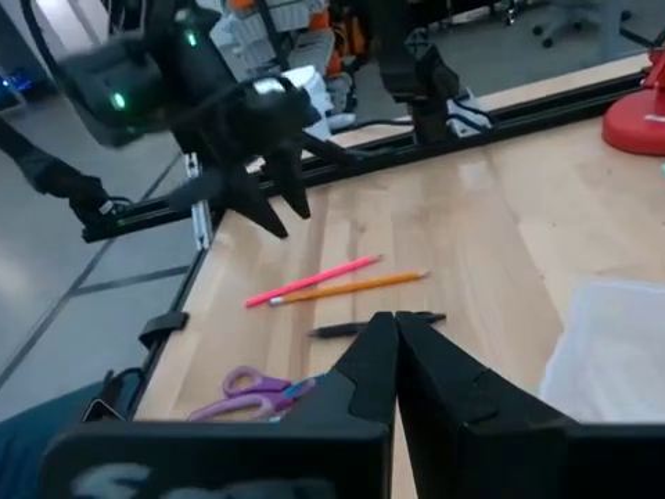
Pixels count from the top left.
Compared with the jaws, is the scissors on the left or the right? left
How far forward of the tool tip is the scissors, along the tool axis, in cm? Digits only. 24.1
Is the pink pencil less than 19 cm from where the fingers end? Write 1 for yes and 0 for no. 0
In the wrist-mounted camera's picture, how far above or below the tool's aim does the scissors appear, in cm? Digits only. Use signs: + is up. -20.8
